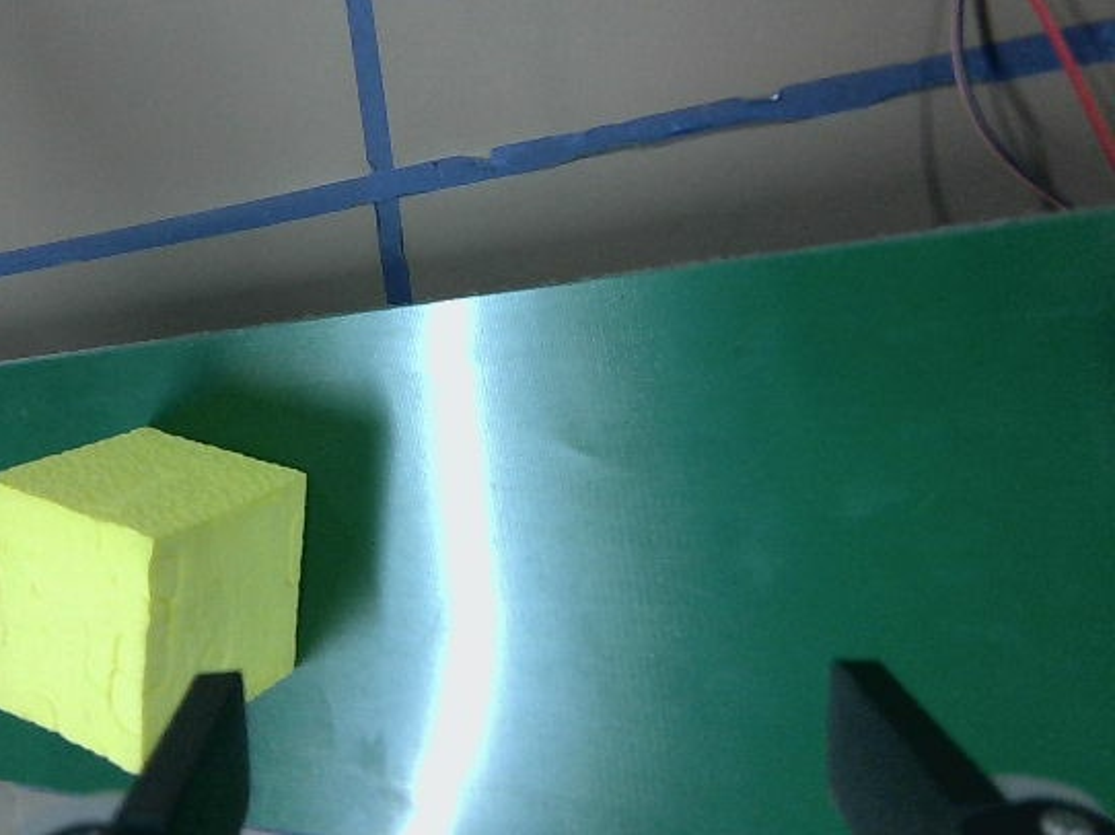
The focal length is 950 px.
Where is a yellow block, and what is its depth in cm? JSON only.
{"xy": [138, 556], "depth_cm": 22.3}
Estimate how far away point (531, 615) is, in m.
0.24
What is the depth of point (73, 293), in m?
0.40
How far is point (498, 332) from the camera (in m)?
0.23
